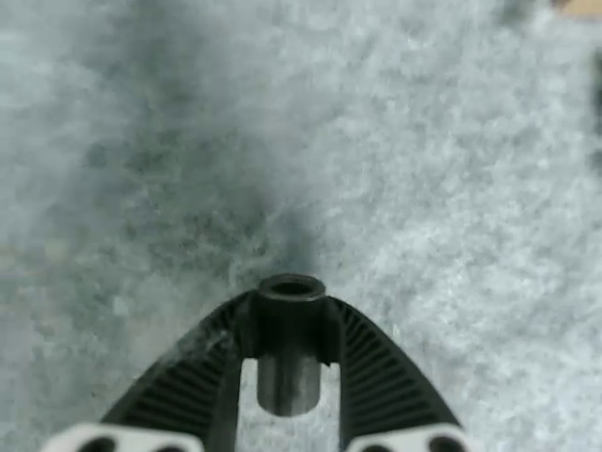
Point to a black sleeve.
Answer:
(290, 358)

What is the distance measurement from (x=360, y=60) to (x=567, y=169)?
2.92 inches

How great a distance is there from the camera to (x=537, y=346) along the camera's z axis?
13.6 centimetres

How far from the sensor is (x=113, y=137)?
5.89 inches

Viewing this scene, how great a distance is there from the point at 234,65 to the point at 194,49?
1.5 cm

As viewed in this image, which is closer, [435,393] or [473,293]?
[435,393]

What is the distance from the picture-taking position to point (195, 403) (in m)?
0.084

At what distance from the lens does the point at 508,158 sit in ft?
0.445

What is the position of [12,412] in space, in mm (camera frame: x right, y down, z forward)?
(-112, 70, 157)

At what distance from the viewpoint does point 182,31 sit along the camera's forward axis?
146mm

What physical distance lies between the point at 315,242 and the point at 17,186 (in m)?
0.111

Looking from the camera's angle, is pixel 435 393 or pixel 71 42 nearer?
pixel 435 393

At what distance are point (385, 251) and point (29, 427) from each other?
14.6 cm

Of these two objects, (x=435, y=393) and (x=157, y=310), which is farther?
(x=157, y=310)

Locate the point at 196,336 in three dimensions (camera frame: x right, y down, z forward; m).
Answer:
(-0.028, 0.026, 0.101)

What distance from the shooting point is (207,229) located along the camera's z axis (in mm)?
147

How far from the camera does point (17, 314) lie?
15.6 cm

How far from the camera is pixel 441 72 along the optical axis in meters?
0.137
